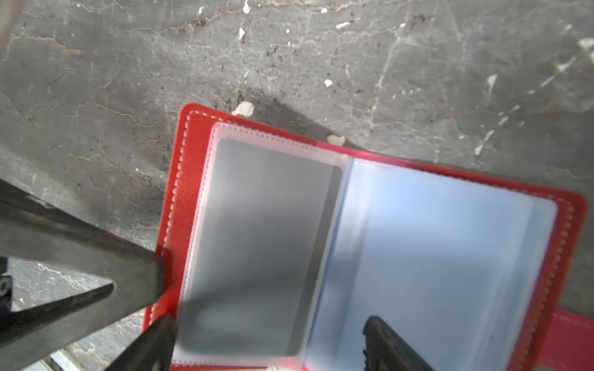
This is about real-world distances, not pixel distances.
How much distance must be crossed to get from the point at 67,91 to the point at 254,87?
140mm

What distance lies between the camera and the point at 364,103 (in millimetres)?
117

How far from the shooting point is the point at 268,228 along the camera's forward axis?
0.322 feet

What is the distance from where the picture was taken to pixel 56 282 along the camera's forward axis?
152 millimetres

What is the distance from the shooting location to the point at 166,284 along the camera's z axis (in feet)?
0.289

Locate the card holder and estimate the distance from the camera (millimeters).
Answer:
[195, 154], 89 millimeters

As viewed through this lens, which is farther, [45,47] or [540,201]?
[45,47]

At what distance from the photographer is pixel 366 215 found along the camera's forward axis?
0.108 meters

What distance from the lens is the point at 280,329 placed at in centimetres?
10.5

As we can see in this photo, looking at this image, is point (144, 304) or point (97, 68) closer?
point (144, 304)

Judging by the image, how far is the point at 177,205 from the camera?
0.288 ft

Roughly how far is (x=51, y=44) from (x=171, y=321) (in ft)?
0.675

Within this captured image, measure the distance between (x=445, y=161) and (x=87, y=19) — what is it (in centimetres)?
23.0

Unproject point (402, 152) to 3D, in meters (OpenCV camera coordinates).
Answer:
(0.047, -0.014, 0.115)

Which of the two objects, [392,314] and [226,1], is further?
[226,1]

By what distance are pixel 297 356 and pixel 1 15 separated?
31.3 centimetres

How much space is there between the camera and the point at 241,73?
12.8 centimetres

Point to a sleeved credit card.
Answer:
(264, 243)

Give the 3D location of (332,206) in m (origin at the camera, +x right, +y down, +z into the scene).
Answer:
(0.015, 0.009, 0.109)
